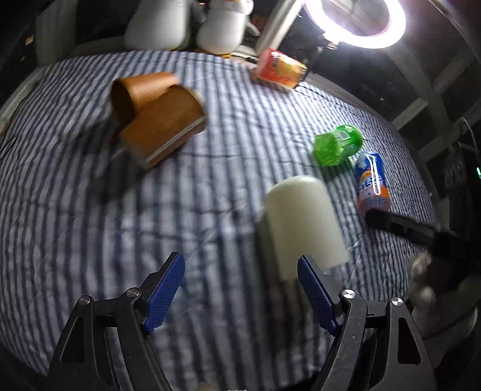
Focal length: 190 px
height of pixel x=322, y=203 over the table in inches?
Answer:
about 2.7 inches
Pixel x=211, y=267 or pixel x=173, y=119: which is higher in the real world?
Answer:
pixel x=173, y=119
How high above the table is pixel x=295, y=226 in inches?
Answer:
about 2.1 inches
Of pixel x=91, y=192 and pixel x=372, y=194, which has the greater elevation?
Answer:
pixel x=372, y=194
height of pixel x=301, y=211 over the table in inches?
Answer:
about 2.3 inches
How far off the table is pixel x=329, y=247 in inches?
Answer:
about 2.8 inches
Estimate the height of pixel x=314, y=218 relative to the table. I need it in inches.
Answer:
about 2.6 inches
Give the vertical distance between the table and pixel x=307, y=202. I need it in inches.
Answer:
about 2.5 inches
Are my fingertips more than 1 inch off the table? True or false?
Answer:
true
